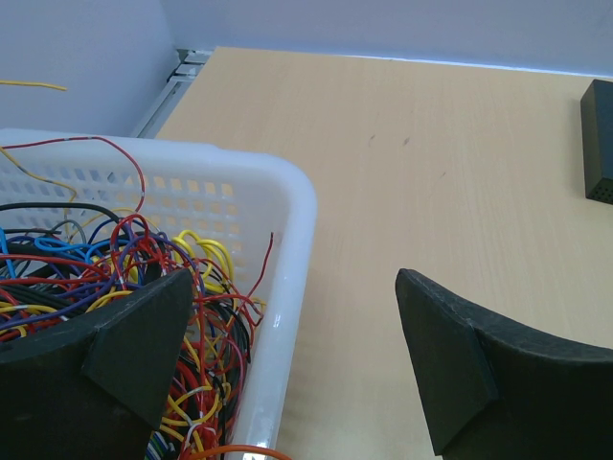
(1) Tell me: the spot at pixel x=121, y=210 or the spot at pixel x=148, y=76, which is nearer the camera?
Solution: the spot at pixel x=121, y=210
(2) Give the depth of the spot at pixel x=354, y=274 relative to the camera. In cm, please. Round it. Don't use digits.
Solution: twenty-eight centimetres
(3) The spot at pixel x=393, y=153 — depth in cm? Round it. Don't use digits.
Solution: thirty-six centimetres
(4) What is the distance between the camera and the spot at pixel x=486, y=425 in cm? Round it. Don't use digits.
Solution: eight centimetres
(5) Measured from the camera, is the spot at pixel x=433, y=101 farther than the spot at pixel x=336, y=327? Reply YES or NO.
Solution: YES
